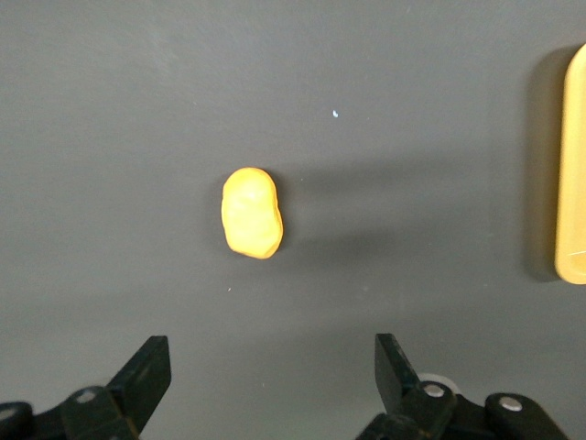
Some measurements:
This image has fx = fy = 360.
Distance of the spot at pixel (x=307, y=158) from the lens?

36.8 centimeters from the camera.

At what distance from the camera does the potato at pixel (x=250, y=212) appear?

33.7 centimeters from the camera.

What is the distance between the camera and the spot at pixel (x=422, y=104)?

The spot at pixel (x=422, y=104) sits about 35.8 centimeters away.

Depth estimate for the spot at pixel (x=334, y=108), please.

35.4 centimeters.

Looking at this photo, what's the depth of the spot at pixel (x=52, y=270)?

Roughly 38.8 centimeters from the viewpoint.

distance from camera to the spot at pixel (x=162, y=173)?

I'd say 36.3 centimeters.

